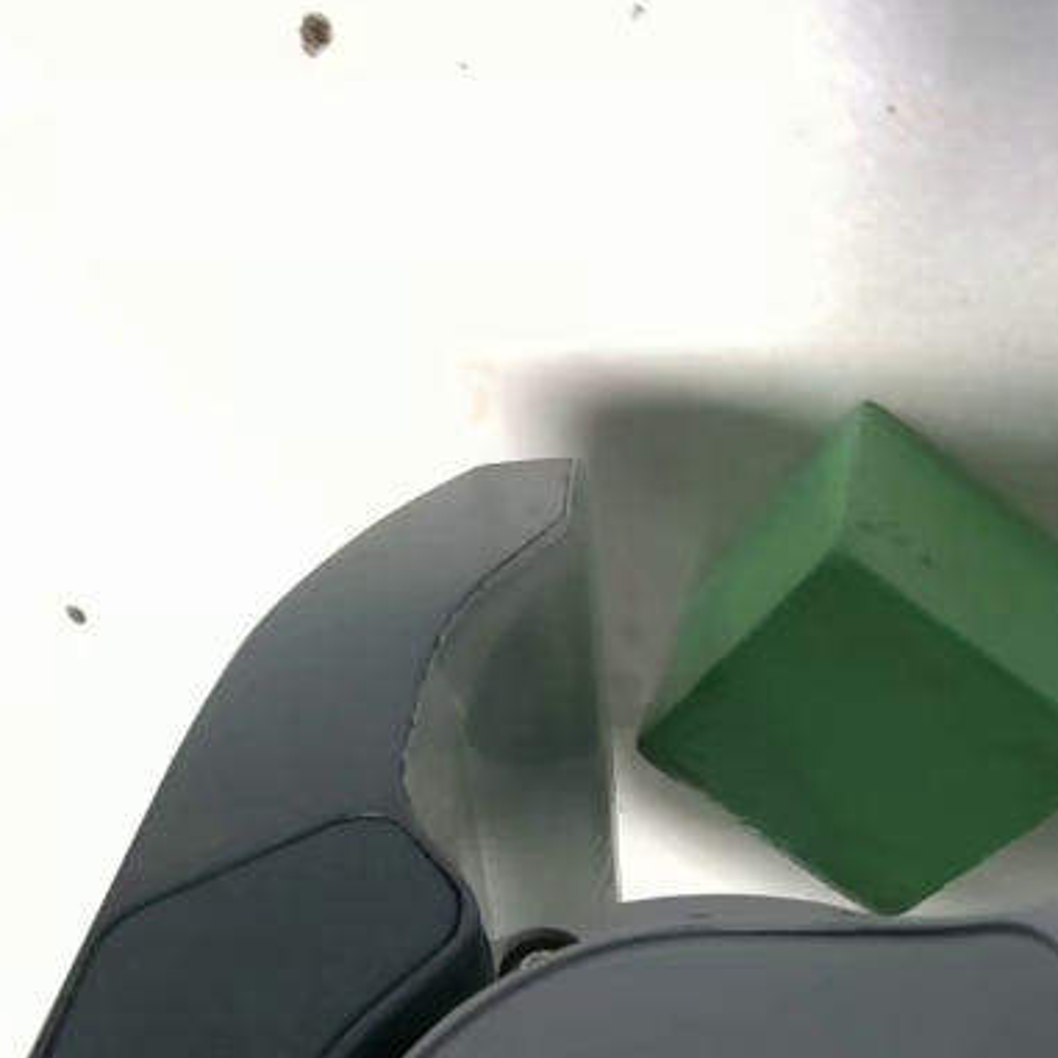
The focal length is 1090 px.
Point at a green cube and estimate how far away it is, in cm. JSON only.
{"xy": [881, 667], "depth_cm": 11.6}
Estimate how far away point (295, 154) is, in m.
0.145
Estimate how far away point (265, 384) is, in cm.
16.6
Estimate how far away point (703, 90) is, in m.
0.127
